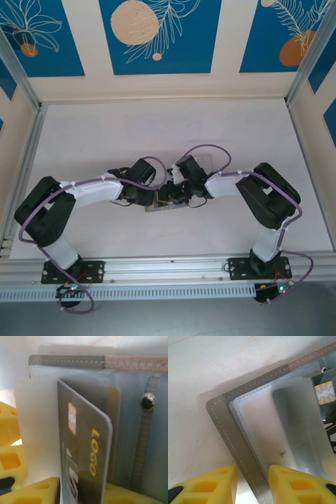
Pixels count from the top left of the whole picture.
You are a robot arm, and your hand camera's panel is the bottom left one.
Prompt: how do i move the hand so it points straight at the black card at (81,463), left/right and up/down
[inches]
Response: 0.1 in to the right, 1.1 in up

